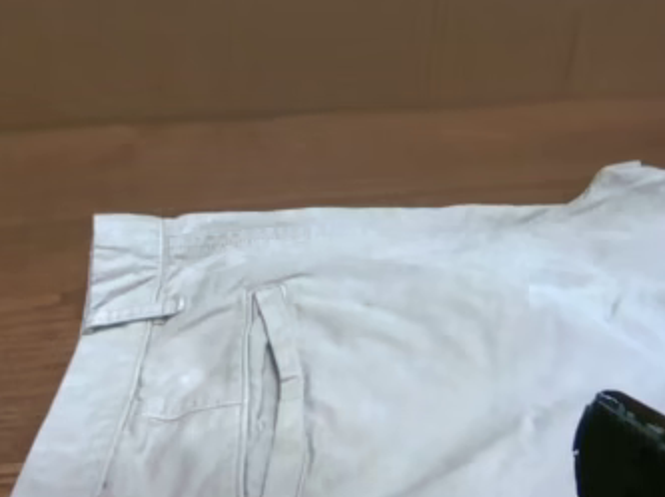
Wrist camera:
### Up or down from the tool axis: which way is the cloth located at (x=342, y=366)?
down

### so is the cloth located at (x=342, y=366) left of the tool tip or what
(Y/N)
N

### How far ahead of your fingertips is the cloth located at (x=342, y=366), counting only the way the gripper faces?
171 millimeters

